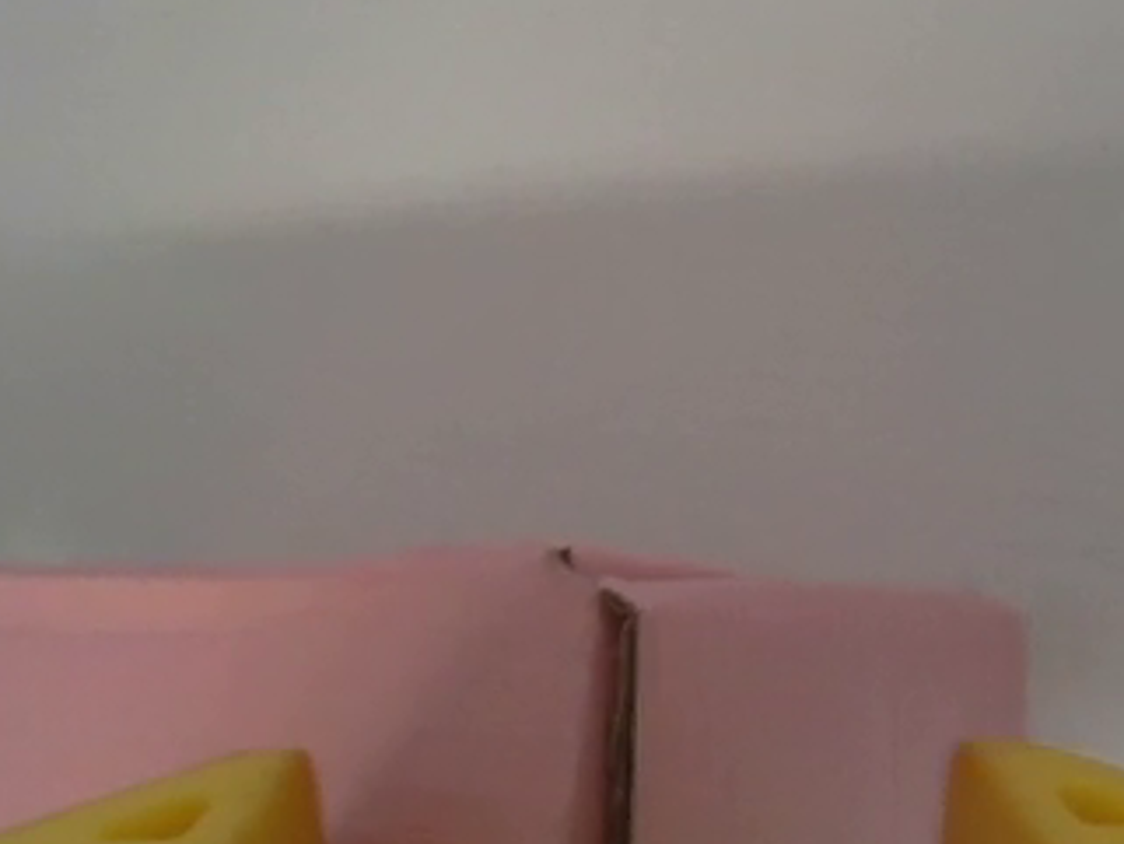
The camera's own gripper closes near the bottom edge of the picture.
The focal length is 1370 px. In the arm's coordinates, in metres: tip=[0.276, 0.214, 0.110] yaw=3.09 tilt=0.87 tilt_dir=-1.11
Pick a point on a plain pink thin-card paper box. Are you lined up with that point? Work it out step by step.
Plain pink thin-card paper box: at (635, 793)
Where the gripper would land, going straight down: (645, 818)
Offset right in the image ≈ 0.003 m
Offset up in the image ≈ 0.002 m
Image right, in the arm's axes = (cos(yaw), sin(yaw)) = (cos(3.09), sin(3.09)) = (-0.999, 0.052)
Image up, in the arm's axes = (-sin(yaw), cos(yaw)) = (-0.052, -0.999)
Move = offset right · image right + offset up · image up = 0.003 · (-0.999, 0.052) + 0.002 · (-0.052, -0.999) = (-0.003, -0.002) m
Goal = tip + move = (0.276, 0.214) + (-0.003, -0.002) = (0.273, 0.212) m
Length of the move = √((-0.003)² + (-0.002)²) = 0.004 m
Lined up (within 0.02 m)? 0.004 < 0.02, so yes
